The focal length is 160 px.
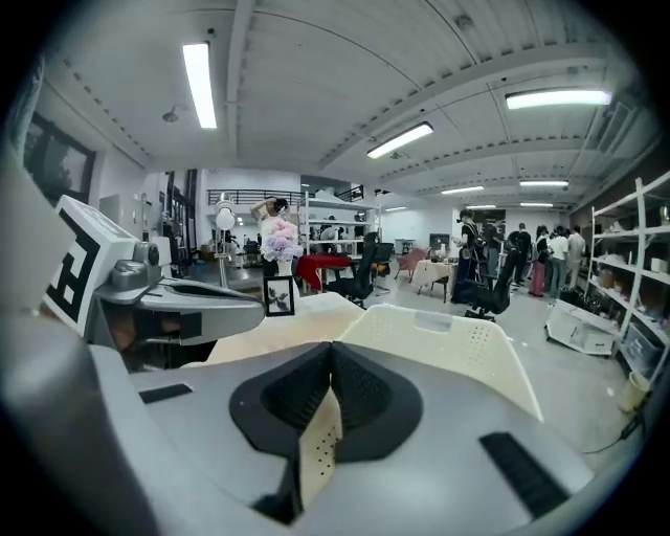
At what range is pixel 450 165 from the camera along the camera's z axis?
2793mm

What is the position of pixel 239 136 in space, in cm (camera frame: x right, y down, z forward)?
(-163.4, -219.8, 198.3)

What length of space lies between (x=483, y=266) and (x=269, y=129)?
12.789ft

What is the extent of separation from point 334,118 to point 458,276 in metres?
3.08

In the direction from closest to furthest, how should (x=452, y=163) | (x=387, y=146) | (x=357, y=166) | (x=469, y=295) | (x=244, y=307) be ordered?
(x=244, y=307) → (x=469, y=295) → (x=387, y=146) → (x=452, y=163) → (x=357, y=166)

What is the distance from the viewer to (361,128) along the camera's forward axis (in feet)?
6.84

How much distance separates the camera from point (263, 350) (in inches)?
14.82

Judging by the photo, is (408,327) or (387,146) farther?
(387,146)

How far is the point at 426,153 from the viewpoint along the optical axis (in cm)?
260.7

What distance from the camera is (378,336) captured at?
1.059ft

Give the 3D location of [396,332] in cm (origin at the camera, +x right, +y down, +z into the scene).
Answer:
(12.9, 14.1, 30.9)

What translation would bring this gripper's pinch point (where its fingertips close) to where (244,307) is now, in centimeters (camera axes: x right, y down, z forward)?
(-6.9, -1.9, 1.2)

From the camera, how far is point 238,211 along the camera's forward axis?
16.572 feet

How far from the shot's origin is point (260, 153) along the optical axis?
2.66 metres

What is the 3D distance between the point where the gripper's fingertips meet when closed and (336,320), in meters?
0.46

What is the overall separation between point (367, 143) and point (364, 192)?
73.18 inches

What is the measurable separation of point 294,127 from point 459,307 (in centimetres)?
393.4

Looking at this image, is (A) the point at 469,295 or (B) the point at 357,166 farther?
(B) the point at 357,166

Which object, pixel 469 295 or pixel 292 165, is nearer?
pixel 469 295

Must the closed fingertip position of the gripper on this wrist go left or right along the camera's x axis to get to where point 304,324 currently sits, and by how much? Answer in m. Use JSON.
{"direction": "left", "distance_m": 0.101}

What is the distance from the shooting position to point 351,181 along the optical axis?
3.96 m

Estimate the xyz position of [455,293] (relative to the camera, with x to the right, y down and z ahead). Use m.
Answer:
(1.961, 0.451, 2.194)

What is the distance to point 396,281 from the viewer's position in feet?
12.47

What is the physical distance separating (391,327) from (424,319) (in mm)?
71

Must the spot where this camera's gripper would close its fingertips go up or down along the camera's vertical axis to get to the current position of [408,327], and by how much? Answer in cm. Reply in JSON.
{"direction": "down", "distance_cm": 7.3}

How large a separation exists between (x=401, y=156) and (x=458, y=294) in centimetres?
261.2

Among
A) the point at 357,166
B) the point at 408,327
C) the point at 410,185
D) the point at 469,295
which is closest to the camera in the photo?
the point at 408,327
